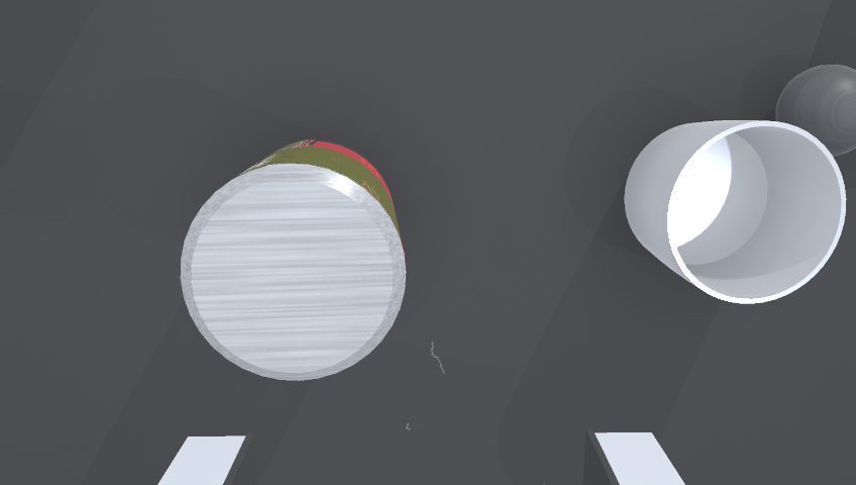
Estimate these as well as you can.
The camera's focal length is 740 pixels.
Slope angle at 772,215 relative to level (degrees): 86
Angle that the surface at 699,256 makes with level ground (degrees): 0
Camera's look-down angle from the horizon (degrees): 78
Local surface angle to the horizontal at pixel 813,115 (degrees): 47
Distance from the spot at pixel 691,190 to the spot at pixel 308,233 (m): 0.200
